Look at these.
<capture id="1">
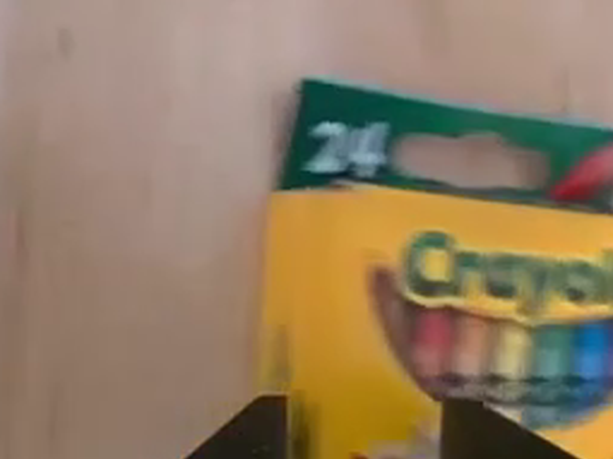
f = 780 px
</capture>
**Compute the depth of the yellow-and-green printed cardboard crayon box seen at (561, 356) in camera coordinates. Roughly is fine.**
114 mm

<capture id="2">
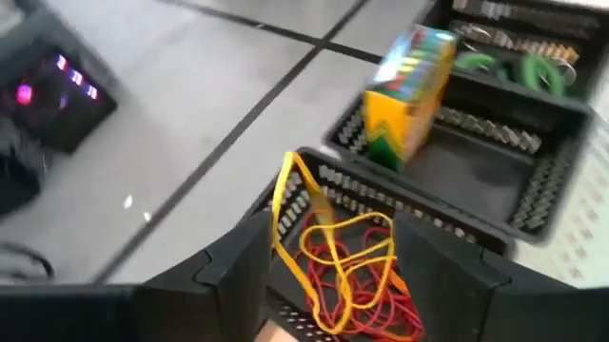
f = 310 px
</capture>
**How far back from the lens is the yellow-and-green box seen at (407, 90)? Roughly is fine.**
187 mm

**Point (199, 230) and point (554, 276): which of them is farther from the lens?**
Point (199, 230)

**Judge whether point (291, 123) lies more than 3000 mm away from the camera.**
Nope

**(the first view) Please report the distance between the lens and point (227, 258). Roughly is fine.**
123 mm

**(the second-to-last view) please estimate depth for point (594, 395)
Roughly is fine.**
116 mm

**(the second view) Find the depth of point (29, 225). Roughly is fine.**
1674 mm

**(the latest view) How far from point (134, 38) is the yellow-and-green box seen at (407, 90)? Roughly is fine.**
2990 mm

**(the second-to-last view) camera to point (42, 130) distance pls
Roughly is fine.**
113 mm

